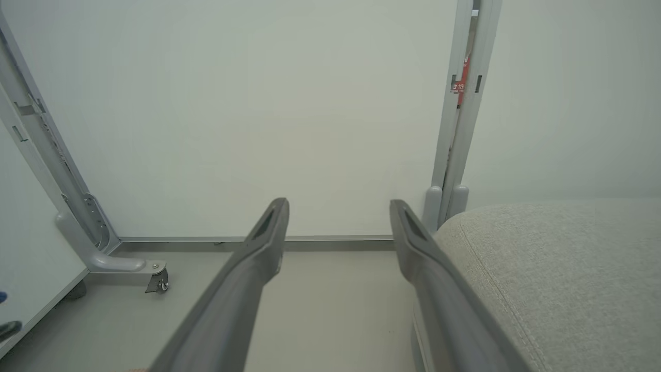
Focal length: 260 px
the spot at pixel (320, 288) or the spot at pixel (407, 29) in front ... The spot at pixel (407, 29).
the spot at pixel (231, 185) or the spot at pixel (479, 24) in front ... The spot at pixel (479, 24).
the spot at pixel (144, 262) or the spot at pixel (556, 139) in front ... The spot at pixel (556, 139).
